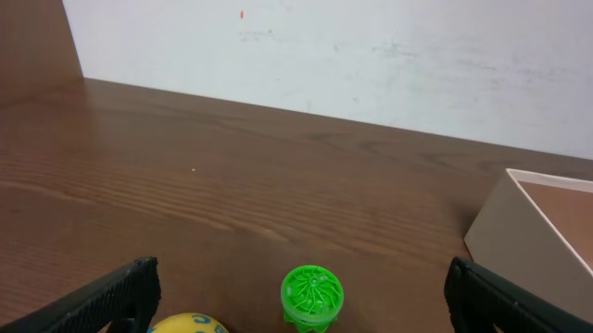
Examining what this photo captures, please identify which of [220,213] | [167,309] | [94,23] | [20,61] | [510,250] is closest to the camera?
[167,309]

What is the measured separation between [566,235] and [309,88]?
17.17 inches

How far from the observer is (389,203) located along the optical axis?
0.40m

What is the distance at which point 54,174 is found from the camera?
1.199ft

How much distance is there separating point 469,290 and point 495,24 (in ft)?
1.80

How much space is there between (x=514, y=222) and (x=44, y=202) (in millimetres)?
478

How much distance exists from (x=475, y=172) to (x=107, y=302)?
0.54 metres

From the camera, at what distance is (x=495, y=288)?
0.07 m

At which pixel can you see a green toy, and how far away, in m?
(312,296), 0.237 m

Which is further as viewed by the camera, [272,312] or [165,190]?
[165,190]

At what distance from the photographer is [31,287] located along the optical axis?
0.24 metres

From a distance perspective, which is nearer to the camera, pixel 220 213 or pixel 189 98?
pixel 220 213

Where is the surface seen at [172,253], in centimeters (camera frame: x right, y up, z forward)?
(-12.2, -8.4, 28.8)

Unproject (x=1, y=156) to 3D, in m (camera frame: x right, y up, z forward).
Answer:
(-0.381, 0.013, 0.382)

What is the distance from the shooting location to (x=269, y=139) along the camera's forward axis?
503 mm

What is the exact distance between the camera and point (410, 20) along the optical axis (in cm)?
49.4

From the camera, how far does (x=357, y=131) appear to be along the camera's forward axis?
564mm

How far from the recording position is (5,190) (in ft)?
1.09
